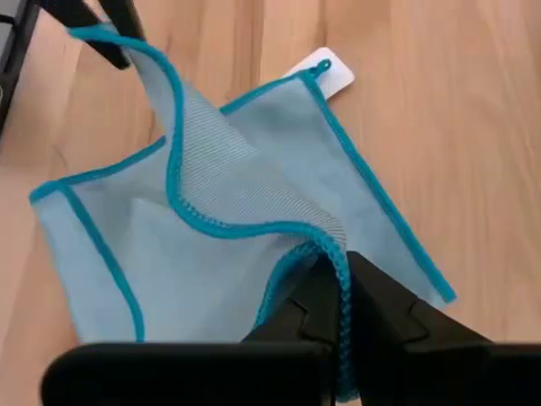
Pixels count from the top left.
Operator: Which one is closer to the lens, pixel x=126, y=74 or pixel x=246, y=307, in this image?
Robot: pixel x=246, y=307
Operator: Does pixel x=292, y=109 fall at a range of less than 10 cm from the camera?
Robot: No.
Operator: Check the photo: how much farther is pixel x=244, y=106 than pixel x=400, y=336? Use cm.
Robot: 19.0
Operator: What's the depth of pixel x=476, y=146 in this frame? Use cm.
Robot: 21.7
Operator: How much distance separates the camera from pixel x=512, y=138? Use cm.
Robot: 21.5
